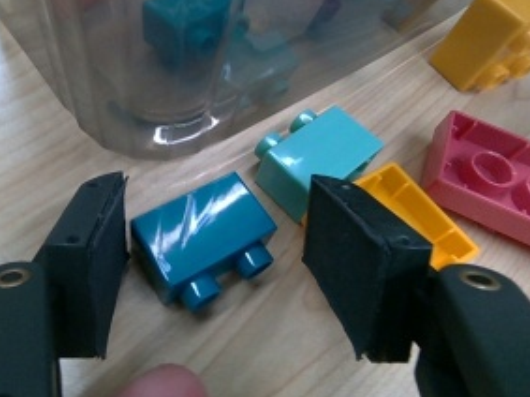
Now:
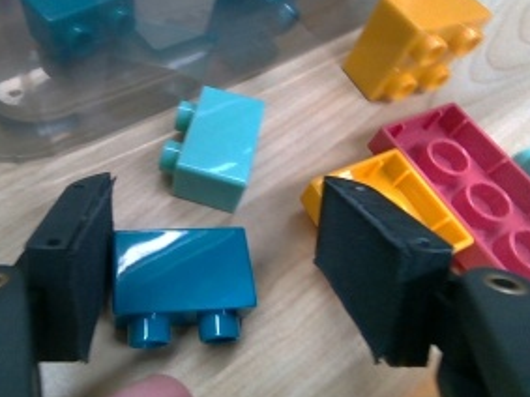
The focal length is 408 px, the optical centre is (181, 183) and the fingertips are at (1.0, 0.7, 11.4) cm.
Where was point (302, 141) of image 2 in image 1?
[409, 131]
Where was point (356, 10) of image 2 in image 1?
[443, 6]
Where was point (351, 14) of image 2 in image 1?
[438, 12]
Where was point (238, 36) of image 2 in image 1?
[341, 34]
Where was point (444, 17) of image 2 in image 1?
out of view
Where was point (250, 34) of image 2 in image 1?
[353, 31]
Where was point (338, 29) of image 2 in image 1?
[425, 26]
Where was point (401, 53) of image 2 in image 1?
[500, 45]
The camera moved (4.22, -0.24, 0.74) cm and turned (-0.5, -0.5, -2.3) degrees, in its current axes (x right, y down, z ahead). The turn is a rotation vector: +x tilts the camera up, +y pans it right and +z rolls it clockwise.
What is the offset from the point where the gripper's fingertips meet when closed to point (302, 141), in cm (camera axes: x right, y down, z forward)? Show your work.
In image 1: (409, 131)
Lens distortion: small
Without the rotation = (409, 131) rotated by (0.5, 0.5, 2.3) degrees = (416, 136)
Shift in x = 416 − 302 = 114 px
Pixels from centre = 416 − 181 = 235 px
Depth = (focal length × move right − pixels from centre × move ahead) ÷ shift = (408 × 4.22 − 235 × 0.74) ÷ 114 = (1721.76 − 173.9) ÷ 114 = 1547.86 ÷ 114 = 13.6 cm
Right of the camera = (x − centre x) × depth ÷ focal length = (302 − 181) × 13.6 ÷ 408 = 4.0 cm
Down from the camera = (y − centre y) × depth ÷ focal length = (141 − 183) × 13.6 ÷ 408 = -1.4 cm
Offset = (right, down, depth) − fingertips = (4.0, -1.4, 13.6) − (1.0, 0.7, 11.4) = (3.0, -2.1, 2.2) cm
Between the fingers? no
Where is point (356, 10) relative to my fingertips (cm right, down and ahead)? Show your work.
In image 1: (443, 6)
Lens distortion: small
Without the rotation = (443, 6) rotated by (0.5, 0.5, 2.3) degrees = (456, 12)
Shift in x = 456 − 356 = 100 px
Pixels from centre = 456 − 181 = 275 px
Depth = (focal length × move right − pixels from centre × move ahead) ÷ shift = (408 × 4.22 − 275 × 0.74) ÷ 100 = (1721.76 − 203.5) ÷ 100 = 1518.26 ÷ 100 = 15.2 cm
Right of the camera = (x − centre x) × depth ÷ focal length = (356 − 181) × 15.2 ÷ 408 = 6.5 cm
Down from the camera = (y − centre y) × depth ÷ focal length = (10 − 183) × 15.2 ÷ 408 = -6.4 cm
Offset = (right, down, depth) − fingertips = (6.5, -6.4, 15.2) − (1.0, 0.7, 11.4) = (5.5, -7.1, 3.8) cm
Between the fingers? no
